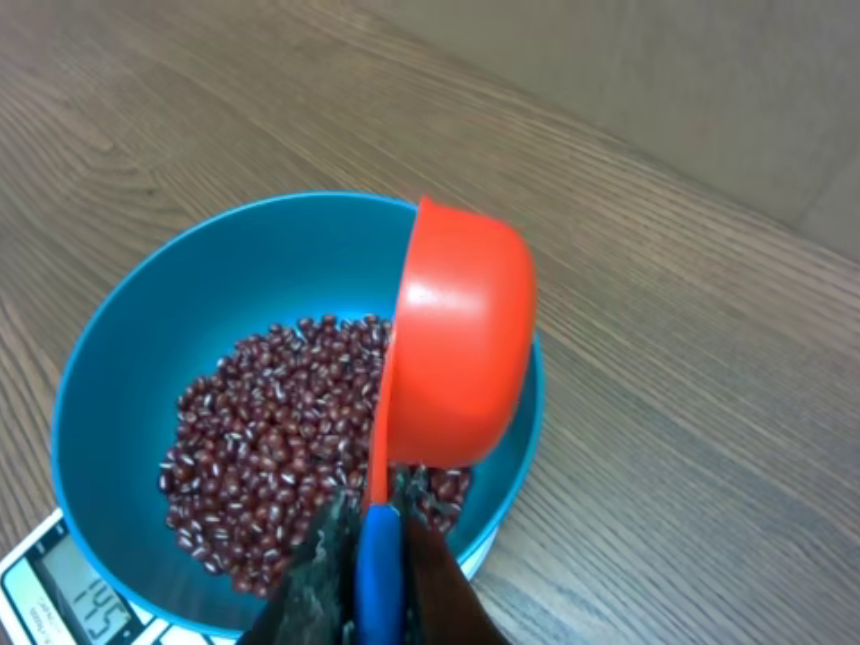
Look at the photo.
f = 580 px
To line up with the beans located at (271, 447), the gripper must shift left.
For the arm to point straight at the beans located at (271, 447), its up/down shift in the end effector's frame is 70 mm down.
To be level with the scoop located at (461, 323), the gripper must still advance 29 mm.
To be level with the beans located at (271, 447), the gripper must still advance 115 mm.
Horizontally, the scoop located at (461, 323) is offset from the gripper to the right.
